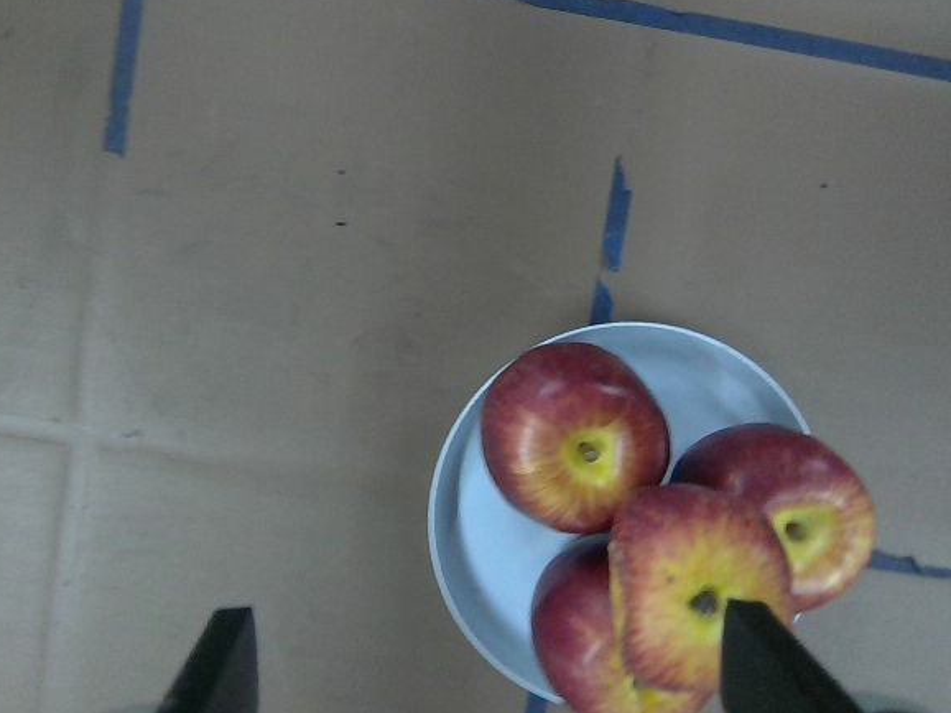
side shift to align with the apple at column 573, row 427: Right by 42 mm.
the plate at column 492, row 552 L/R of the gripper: Right.
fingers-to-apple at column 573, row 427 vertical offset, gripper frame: Up by 14 mm.
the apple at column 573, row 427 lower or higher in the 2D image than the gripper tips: Higher.
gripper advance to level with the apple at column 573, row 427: 133 mm.
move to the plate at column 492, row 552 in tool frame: Right by 17 mm, down by 58 mm, forward by 193 mm.
